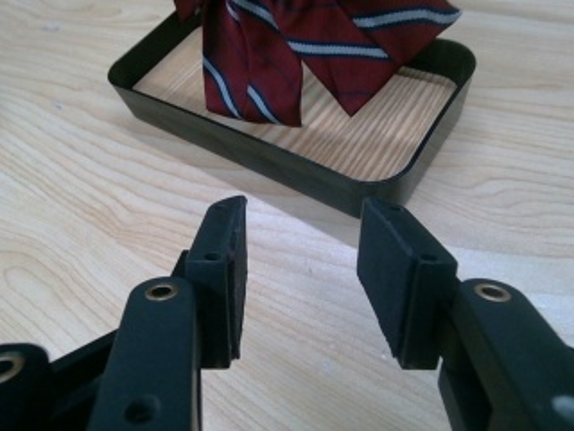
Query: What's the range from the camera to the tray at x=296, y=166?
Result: Approximately 17.9 cm.
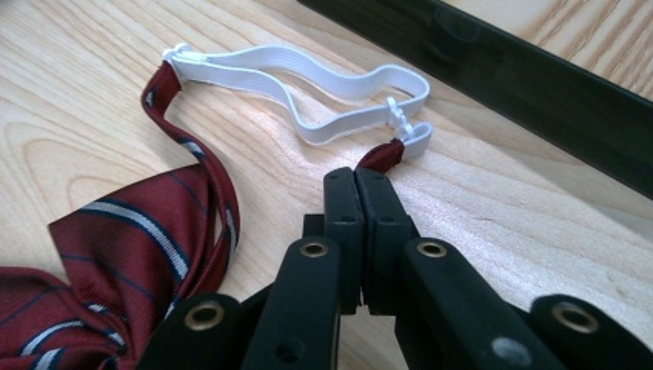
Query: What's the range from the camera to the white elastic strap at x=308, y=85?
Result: Approximately 13.6 cm.
